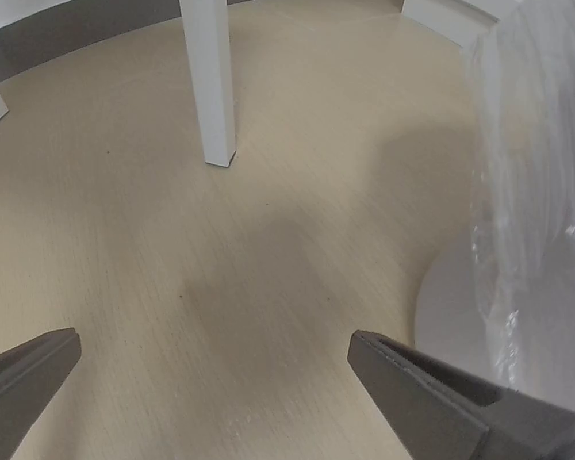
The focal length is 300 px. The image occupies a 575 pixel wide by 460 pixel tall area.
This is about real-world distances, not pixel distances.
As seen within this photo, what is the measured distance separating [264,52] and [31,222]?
0.395m

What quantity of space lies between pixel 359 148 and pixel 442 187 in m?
0.096

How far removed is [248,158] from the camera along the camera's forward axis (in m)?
0.291

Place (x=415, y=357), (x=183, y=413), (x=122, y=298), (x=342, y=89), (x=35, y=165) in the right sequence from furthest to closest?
1. (x=342, y=89)
2. (x=35, y=165)
3. (x=122, y=298)
4. (x=183, y=413)
5. (x=415, y=357)

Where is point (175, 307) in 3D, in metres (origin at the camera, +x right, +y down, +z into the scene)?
(-0.080, 0.060, 0.208)

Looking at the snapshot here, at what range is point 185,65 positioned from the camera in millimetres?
373

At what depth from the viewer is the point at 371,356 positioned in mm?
89

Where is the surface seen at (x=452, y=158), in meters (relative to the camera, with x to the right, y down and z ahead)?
(0.194, -0.076, 0.329)

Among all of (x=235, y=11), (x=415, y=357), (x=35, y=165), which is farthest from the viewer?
(x=235, y=11)

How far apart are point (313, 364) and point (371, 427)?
5.9cm

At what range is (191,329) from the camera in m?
0.202

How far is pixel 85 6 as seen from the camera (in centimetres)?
34.4

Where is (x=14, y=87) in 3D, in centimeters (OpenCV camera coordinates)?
(-45.3, -23.5, 32.5)

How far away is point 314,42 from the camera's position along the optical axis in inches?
17.31

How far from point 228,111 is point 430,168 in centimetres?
22.4

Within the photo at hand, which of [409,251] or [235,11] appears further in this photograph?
[235,11]

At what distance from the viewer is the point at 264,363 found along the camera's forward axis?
19.9 cm

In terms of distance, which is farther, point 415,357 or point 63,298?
point 63,298

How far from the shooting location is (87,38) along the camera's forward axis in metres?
0.388

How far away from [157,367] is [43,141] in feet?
1.001

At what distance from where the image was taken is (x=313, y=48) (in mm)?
427

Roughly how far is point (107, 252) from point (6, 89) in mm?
425

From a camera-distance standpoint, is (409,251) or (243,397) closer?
(243,397)
